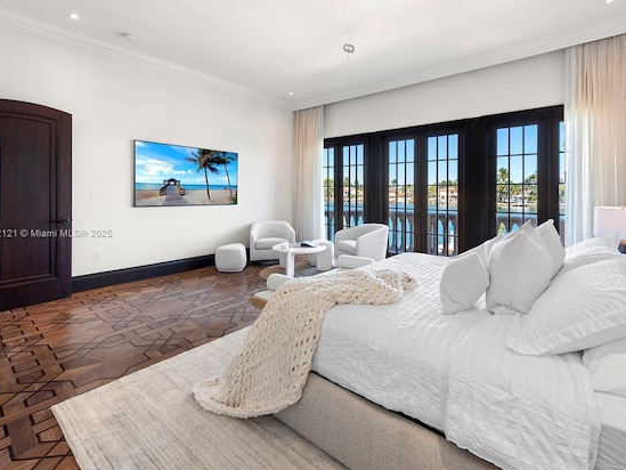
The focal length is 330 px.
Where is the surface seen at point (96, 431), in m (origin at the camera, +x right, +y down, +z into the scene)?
(-1.08, 0.99, 1.75)

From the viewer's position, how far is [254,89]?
19.9 ft

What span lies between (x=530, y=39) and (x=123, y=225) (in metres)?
5.81

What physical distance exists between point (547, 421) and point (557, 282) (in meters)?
0.68

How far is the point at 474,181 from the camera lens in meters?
4.86

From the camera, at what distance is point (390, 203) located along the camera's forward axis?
5.95 m

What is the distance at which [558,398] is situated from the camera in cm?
96

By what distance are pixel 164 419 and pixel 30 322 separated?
7.97 ft

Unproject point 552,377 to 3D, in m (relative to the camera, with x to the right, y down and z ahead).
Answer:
(0.76, 0.45, 1.02)

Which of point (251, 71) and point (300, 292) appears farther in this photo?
point (251, 71)

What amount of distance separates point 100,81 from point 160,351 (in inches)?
147

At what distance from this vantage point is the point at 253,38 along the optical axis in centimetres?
413

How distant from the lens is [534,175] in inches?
172

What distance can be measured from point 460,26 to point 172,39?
346 cm

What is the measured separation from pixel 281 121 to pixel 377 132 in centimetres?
209

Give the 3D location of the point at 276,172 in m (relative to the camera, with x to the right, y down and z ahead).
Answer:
(-0.73, -1.27, 6.86)

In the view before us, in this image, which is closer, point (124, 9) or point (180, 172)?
point (124, 9)

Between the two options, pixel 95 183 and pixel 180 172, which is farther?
pixel 180 172

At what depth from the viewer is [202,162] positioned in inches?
219

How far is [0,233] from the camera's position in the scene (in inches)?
144

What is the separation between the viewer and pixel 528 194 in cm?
442

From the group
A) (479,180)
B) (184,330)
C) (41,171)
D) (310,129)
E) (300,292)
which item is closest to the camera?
(300,292)

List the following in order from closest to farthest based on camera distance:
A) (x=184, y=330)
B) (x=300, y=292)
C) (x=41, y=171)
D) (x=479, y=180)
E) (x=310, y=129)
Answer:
(x=300, y=292), (x=184, y=330), (x=41, y=171), (x=479, y=180), (x=310, y=129)
